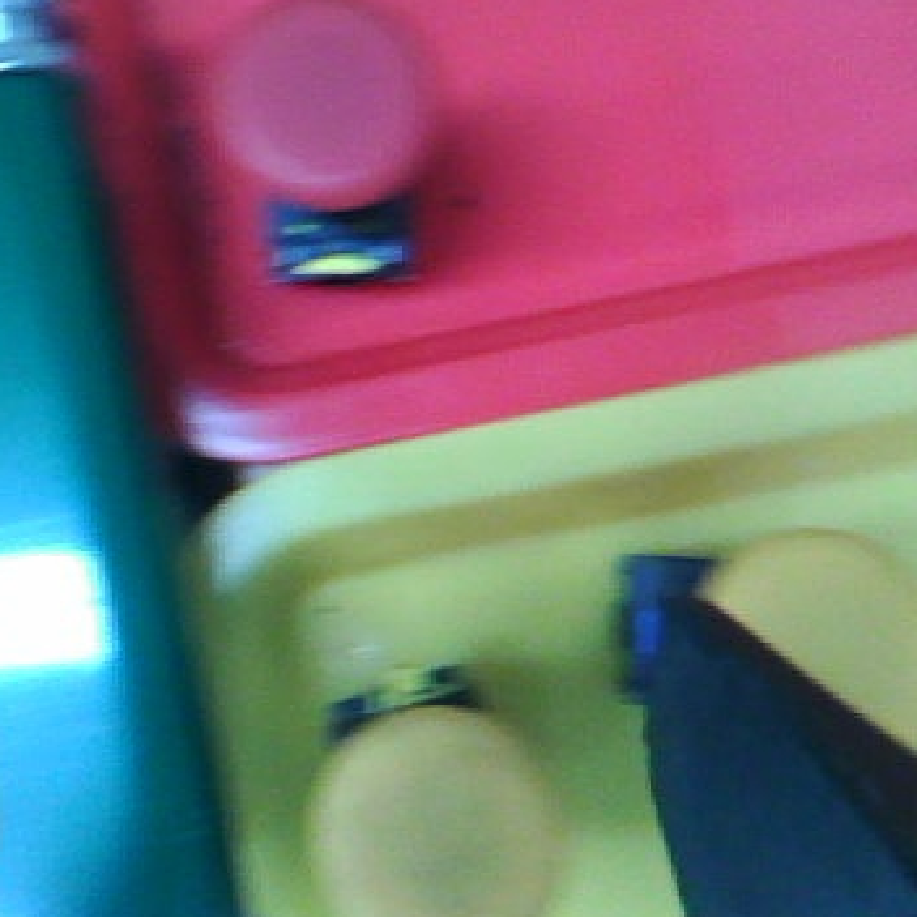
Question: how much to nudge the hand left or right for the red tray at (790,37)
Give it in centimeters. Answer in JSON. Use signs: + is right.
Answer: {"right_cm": 11}

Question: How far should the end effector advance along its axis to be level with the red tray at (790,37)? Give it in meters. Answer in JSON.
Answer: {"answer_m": 0.21}

